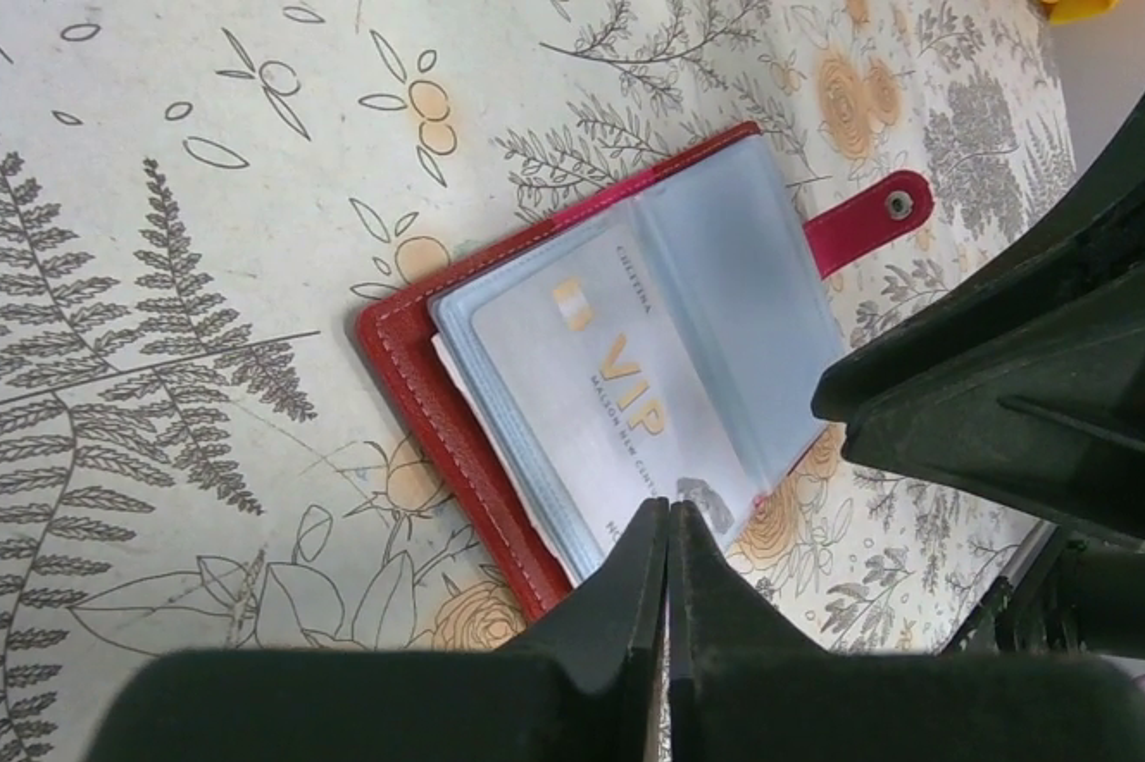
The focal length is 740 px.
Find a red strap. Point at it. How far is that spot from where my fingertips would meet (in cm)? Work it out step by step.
Where the fingertips would meet: at (670, 515), depth ≈ 14.9 cm
Red strap: at (888, 211), depth ≈ 26.0 cm
Forward = object depth − fingertip depth = 26.0 − 14.9 = 11.1 cm
Right of the fingertips ≈ 7.5 cm
Down from the fingertips ≈ -9.3 cm
Total distance = √(forward² + right² + down²) = √(11.1² + 7.5² + (-9.3)²) = 16.3 cm
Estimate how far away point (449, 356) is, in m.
0.151
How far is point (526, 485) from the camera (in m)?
0.162
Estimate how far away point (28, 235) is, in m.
0.110
